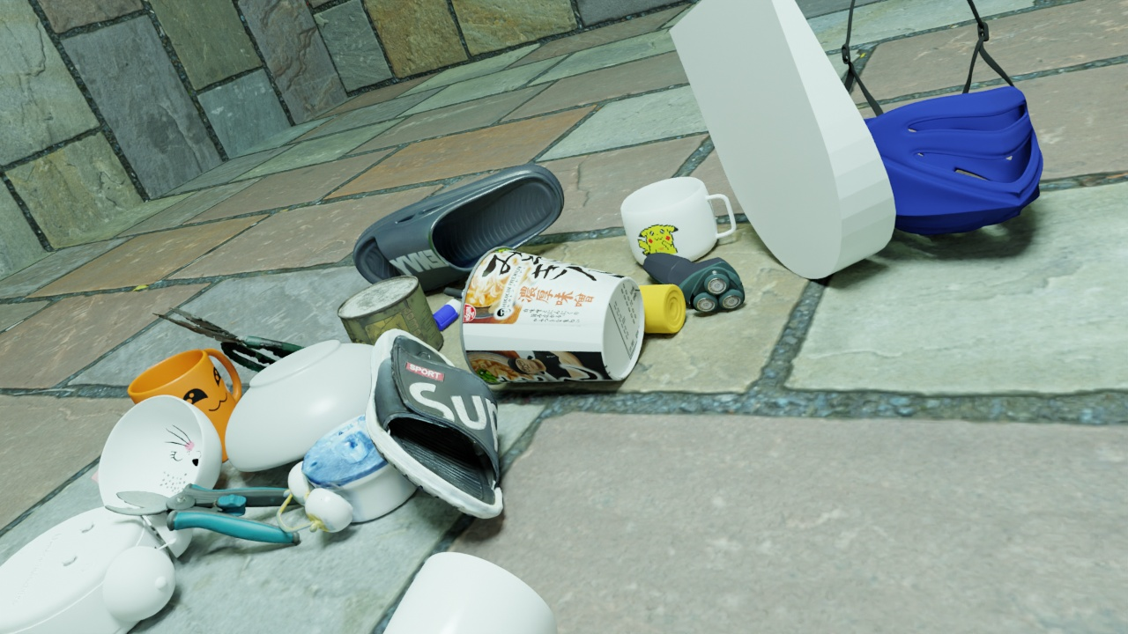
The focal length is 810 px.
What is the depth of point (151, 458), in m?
0.699
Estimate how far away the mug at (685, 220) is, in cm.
84.9
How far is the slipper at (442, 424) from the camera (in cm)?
63.8
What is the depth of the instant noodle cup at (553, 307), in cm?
69.1
